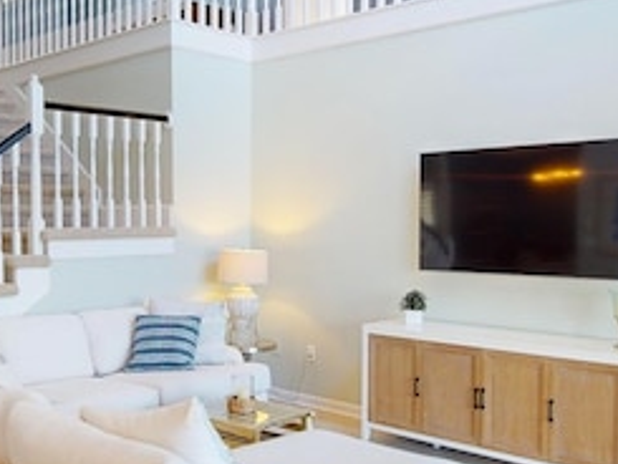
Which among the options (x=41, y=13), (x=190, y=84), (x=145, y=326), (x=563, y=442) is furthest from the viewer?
(x=41, y=13)

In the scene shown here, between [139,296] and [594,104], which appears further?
[139,296]

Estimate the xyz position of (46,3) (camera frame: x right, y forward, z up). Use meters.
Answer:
(-2.62, 7.48, 2.26)

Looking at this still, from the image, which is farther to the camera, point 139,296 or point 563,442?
point 139,296

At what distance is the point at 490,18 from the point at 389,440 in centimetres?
288

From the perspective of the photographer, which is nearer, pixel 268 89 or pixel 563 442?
pixel 563 442

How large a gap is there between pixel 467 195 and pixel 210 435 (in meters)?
3.15

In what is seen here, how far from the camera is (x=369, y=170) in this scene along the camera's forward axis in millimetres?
5655

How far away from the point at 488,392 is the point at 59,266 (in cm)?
302

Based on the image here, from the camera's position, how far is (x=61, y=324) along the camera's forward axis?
15.9 ft

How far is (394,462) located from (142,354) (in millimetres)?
2413

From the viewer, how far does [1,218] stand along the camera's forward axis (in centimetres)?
552

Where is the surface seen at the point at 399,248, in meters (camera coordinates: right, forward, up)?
(0.65, 5.48, -0.12)

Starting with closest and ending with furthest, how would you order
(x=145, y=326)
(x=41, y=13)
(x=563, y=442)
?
1. (x=563, y=442)
2. (x=145, y=326)
3. (x=41, y=13)

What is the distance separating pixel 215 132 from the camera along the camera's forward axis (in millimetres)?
6265

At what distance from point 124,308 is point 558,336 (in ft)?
9.68

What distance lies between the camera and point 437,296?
527 cm

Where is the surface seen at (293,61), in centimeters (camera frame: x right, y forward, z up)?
(-13, 612, 137)

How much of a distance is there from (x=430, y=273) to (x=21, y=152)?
3.45m

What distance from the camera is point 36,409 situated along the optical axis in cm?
240

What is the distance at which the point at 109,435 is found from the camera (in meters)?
2.20

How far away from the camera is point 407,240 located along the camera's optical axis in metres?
5.44

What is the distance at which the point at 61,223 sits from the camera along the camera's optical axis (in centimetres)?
549
